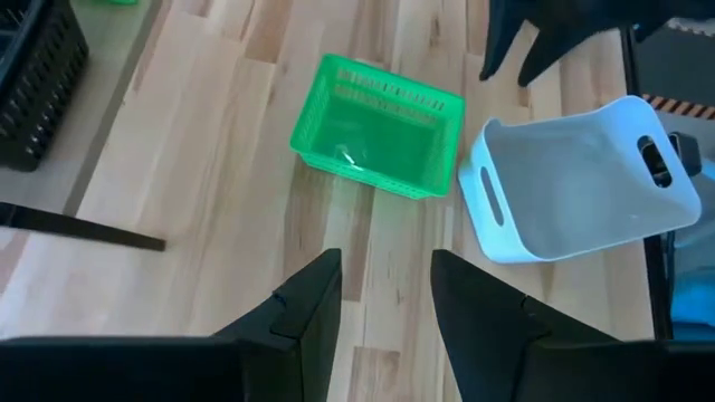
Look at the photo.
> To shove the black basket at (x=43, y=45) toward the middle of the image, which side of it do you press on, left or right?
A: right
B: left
B
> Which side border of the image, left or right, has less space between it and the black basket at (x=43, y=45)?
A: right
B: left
B
